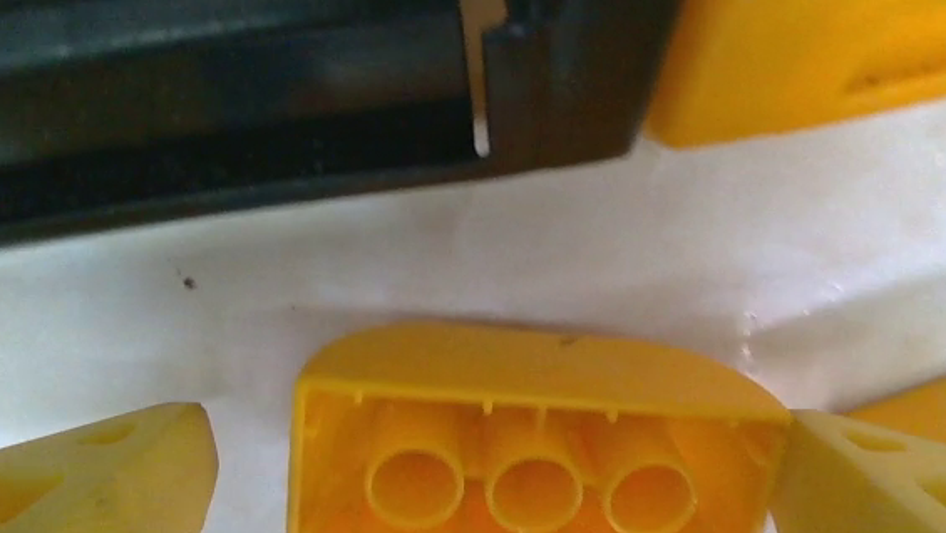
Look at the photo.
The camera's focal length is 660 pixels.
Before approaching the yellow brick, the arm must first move 0.5 cm to the right and 0.1 cm down.
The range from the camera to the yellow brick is 8.9 cm.
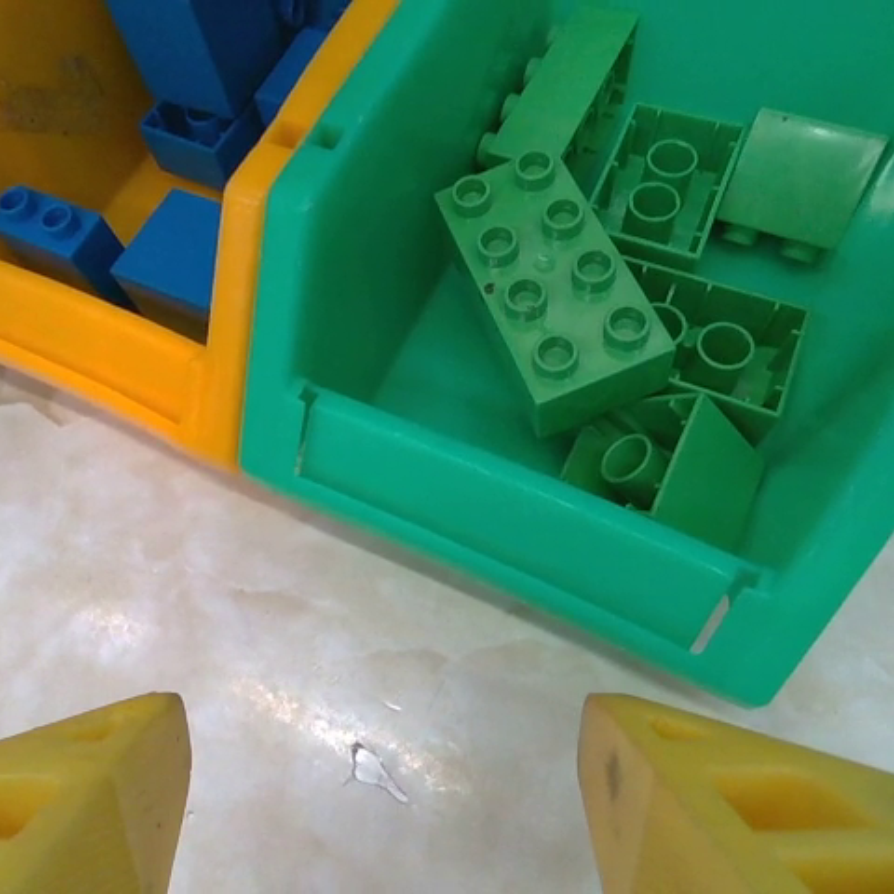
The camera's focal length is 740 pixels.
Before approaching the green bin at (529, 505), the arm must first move 2.9 cm to the right and 0.1 cm up.
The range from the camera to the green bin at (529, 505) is 14.5 cm.
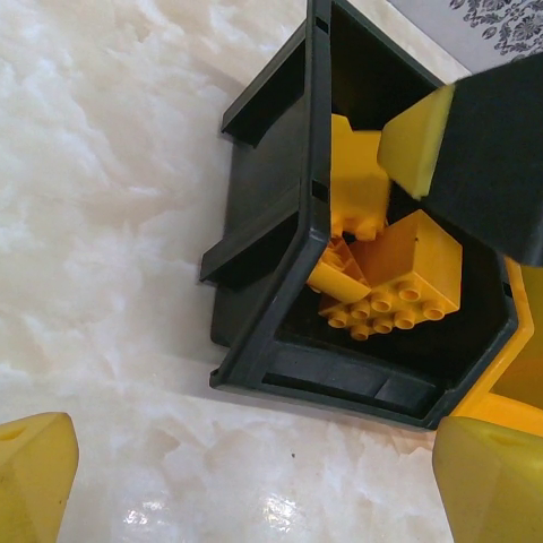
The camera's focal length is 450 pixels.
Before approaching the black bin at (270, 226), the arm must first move 0.5 cm to the right and 1.8 cm up.
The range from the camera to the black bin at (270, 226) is 15.7 cm.
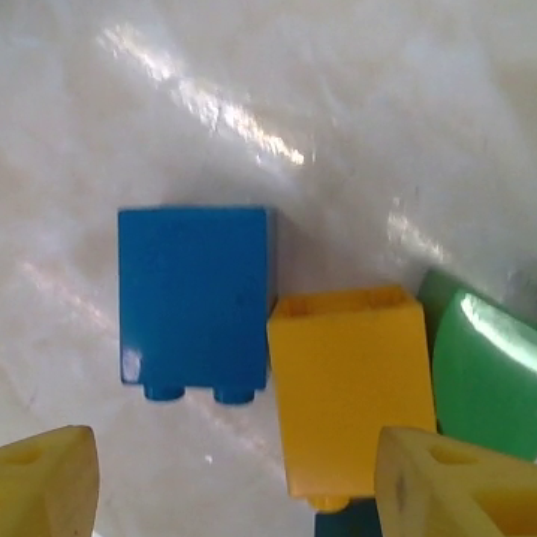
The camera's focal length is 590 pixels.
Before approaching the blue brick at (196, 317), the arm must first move 0.8 cm to the left and 0.1 cm up.
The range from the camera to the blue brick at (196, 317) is 12.6 cm.
